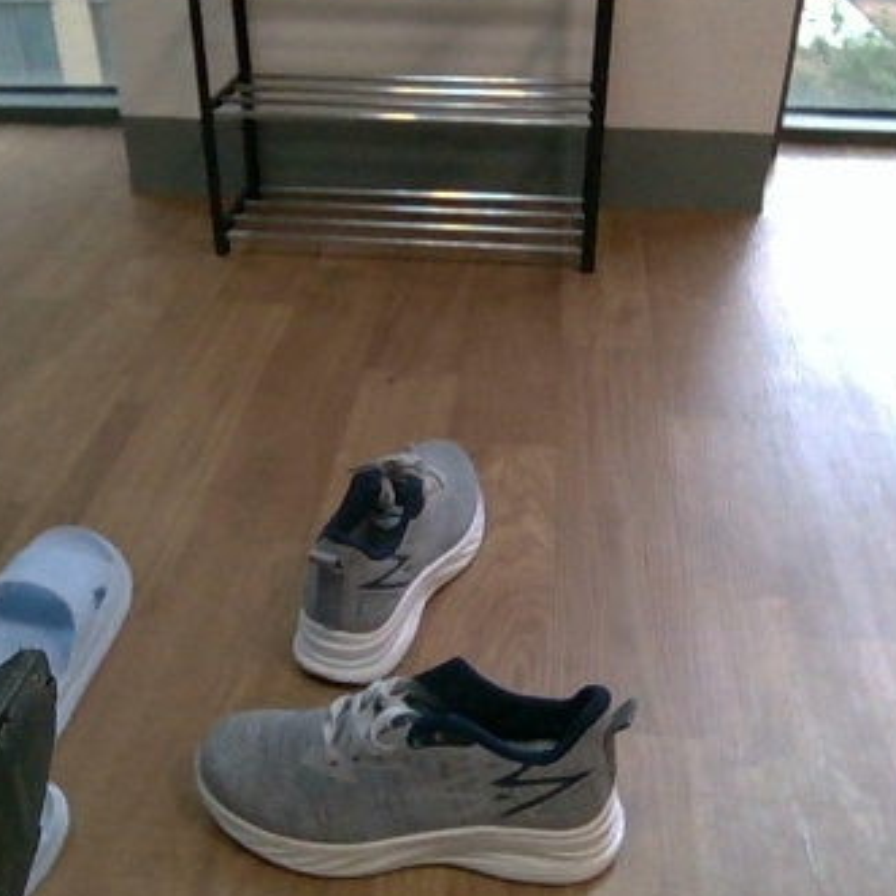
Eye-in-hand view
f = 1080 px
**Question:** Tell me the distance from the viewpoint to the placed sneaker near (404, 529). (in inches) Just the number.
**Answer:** 31.4

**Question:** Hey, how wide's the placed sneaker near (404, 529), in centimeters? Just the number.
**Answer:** 9.7

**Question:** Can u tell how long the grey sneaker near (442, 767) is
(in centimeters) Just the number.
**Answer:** 25.5

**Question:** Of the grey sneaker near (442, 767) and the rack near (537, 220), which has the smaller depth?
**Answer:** grey sneaker

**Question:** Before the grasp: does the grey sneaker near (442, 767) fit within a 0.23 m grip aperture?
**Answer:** yes

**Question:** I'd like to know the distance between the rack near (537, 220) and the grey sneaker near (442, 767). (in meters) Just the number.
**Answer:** 1.053

